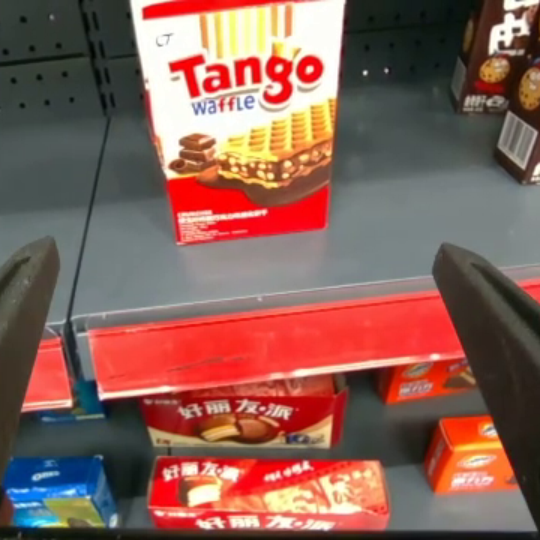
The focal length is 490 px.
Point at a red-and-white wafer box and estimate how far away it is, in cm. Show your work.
Location: (240, 113)
Edges: (150, 122), (335, 122)
Size in pixels = 335 - 150 = 185 px
Real size ≈ 10.6 cm
Distance = focal length * real size / size in pixels = 490 * 10.6 / 185 = 28.1 cm
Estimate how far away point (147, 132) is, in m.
0.449
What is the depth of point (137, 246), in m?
0.317
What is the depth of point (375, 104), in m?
0.459
